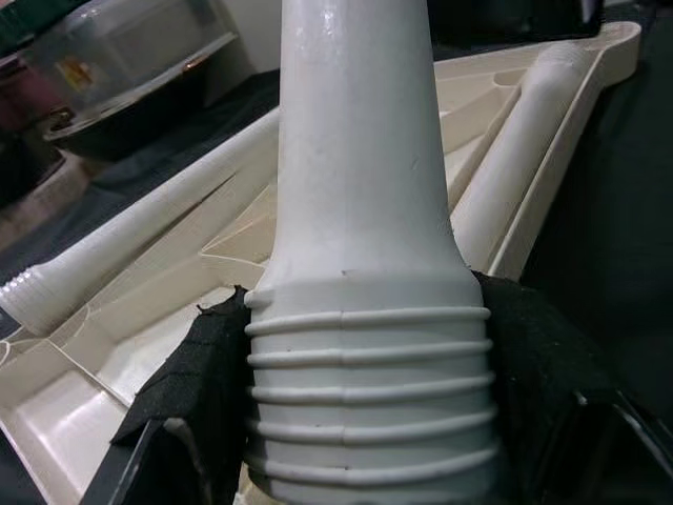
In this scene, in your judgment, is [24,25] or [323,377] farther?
[24,25]

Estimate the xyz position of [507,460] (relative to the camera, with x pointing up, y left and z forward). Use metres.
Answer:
(-0.034, -0.028, 0.071)

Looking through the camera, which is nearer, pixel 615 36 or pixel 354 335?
pixel 354 335

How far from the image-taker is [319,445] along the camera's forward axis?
0.067 meters

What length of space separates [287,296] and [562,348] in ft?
0.145

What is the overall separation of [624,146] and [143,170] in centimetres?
71.5

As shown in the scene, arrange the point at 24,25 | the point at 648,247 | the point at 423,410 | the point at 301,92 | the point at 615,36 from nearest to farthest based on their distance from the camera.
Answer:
the point at 423,410 → the point at 301,92 → the point at 648,247 → the point at 615,36 → the point at 24,25

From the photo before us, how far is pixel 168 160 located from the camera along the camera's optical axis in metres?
0.746

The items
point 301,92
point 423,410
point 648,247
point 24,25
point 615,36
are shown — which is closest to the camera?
point 423,410

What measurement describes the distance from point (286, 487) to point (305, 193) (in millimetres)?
51

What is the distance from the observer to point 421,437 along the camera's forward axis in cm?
6.4

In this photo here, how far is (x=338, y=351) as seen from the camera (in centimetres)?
6.7

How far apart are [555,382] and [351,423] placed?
0.030m

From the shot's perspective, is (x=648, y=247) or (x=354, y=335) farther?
(x=648, y=247)

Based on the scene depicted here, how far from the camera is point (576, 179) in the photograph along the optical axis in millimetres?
294

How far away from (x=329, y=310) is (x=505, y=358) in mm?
32

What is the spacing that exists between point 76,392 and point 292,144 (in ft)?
1.035

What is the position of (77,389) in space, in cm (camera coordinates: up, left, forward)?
(-10.1, 19.3, 31.5)

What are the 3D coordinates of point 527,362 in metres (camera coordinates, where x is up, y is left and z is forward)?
(-0.017, -0.030, 0.067)

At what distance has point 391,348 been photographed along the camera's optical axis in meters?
0.067

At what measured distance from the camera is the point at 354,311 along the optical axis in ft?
0.226

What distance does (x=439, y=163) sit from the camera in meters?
0.088

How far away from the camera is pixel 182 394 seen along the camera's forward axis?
0.064 meters
